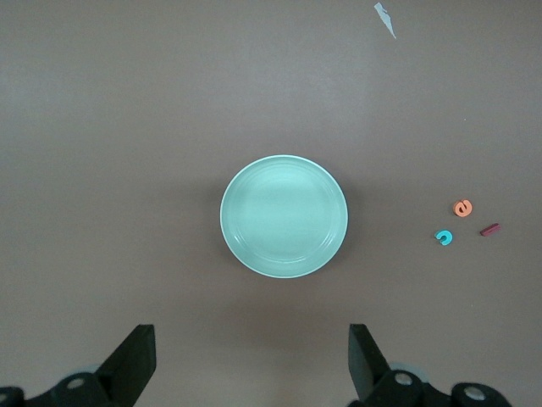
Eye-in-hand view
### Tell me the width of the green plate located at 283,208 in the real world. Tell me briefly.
Probably around 19.7 cm.

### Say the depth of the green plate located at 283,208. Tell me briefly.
Around 52.6 cm.

